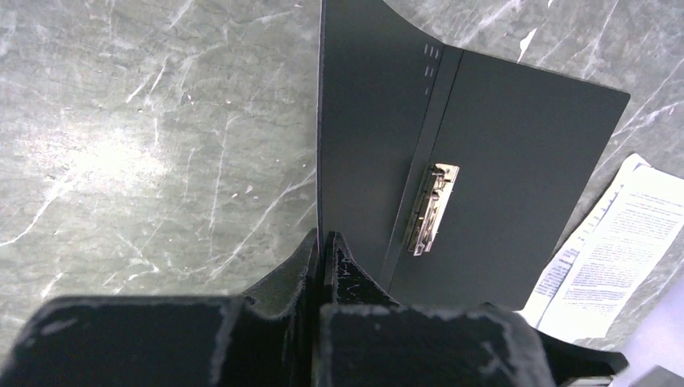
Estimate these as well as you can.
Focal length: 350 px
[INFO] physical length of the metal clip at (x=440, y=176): 4.0 inches
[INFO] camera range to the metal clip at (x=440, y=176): 13.5 inches
